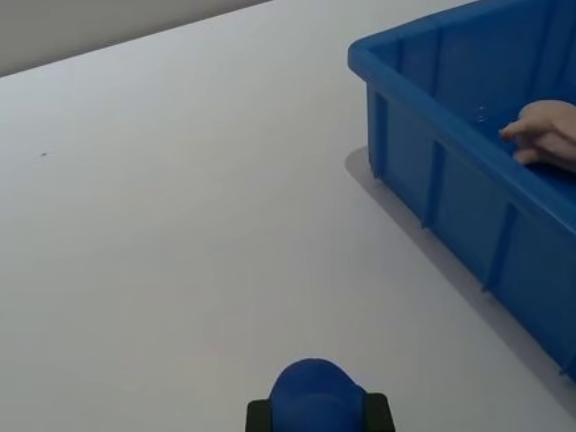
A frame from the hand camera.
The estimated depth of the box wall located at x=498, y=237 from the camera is 19.9 cm.
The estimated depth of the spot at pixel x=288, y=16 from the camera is 44.1 cm.
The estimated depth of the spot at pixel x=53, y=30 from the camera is 41.3 cm.
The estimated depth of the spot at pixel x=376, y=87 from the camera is 23.3 cm.
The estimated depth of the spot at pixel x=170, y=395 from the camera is 19.9 cm.
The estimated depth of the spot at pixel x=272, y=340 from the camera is 21.9 cm.
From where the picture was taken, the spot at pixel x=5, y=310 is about 23.3 cm away.
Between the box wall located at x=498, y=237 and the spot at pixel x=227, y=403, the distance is 12.3 cm.
